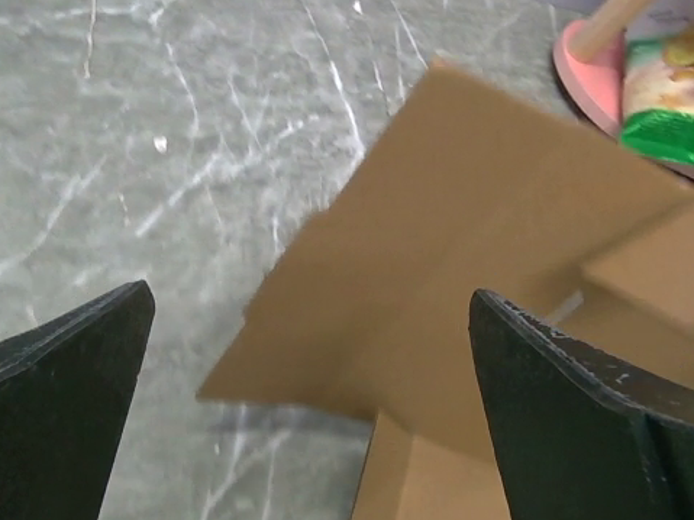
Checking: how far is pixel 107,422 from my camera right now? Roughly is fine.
approx. 12 centimeters
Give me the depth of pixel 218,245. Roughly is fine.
approx. 34 centimeters
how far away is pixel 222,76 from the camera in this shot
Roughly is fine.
approx. 40 centimeters
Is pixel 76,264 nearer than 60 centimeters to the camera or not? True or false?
true
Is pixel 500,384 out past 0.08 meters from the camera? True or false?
true
